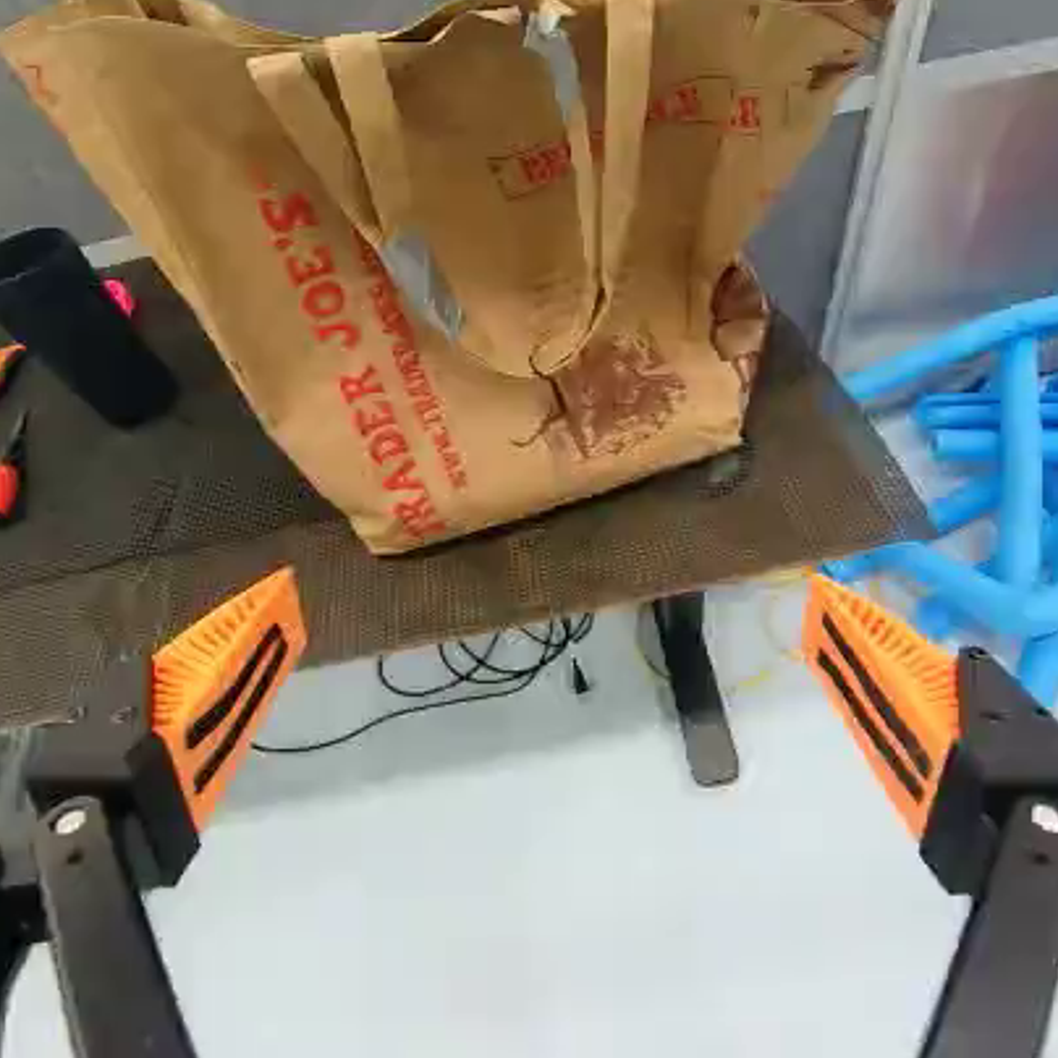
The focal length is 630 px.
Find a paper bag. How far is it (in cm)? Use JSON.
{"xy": [451, 237], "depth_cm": 33.3}
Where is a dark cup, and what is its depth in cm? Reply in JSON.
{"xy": [32, 278], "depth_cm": 47.2}
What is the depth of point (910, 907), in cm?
75.8
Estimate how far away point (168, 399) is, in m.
0.601
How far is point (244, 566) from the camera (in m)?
0.460
